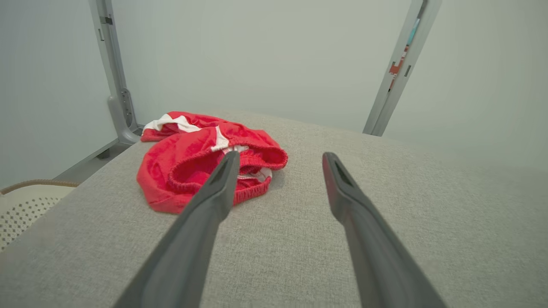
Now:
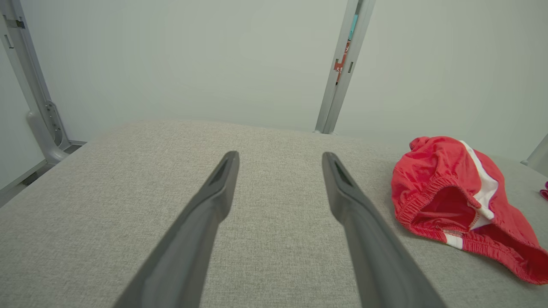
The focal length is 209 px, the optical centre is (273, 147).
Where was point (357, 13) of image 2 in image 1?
[419, 17]
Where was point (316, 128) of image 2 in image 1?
[364, 131]
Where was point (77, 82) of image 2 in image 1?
[149, 74]
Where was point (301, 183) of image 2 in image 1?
[358, 178]
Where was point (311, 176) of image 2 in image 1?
[368, 173]
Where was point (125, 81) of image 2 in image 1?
[189, 75]
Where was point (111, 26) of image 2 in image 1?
[183, 25]
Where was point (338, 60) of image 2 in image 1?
[395, 63]
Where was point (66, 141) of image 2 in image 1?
[135, 125]
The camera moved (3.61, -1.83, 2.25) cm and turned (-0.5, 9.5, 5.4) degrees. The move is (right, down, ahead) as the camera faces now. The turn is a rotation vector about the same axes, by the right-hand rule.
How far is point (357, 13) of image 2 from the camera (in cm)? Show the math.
Match in image 1: (419, 17)
Lens distortion: small
With the camera's turn undone = (419, 17) rotated by (0.5, -9.5, -5.4) degrees = (362, 16)
Shift in x = 362 − 357 = 5 px, too small to triangulate
Depth ≈ 61.4 cm
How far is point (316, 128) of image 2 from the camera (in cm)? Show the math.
Match in image 1: (364, 131)
Lens distortion: small
With the camera's turn undone = (364, 131) rotated by (0.5, -9.5, -5.4) degrees = (323, 124)
Shift in x = 323 − 316 = 7 px, too small to triangulate
Depth ≈ 79.3 cm
